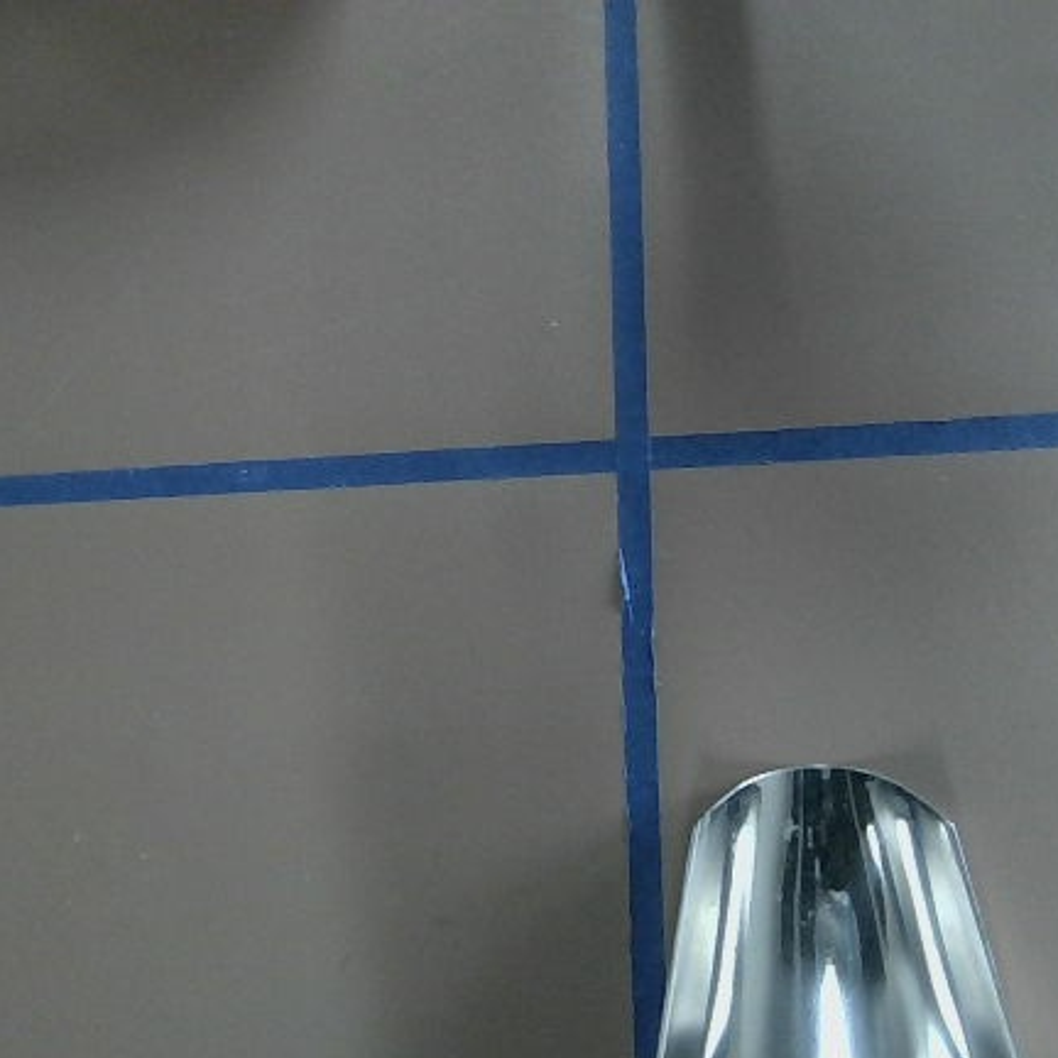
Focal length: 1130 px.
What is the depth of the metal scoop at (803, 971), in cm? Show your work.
Actual size ≈ 8.7 cm
Endpoints: (672, 971), (993, 971)
Size in the image = 993 − 672 = 321 px
Depth = focal length × actual size ÷ size in the image = 1130 × 8.7 ÷ 321 = 30.6 cm
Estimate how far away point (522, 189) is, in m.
0.35
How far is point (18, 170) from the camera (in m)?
0.37
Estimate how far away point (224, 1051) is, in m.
0.35
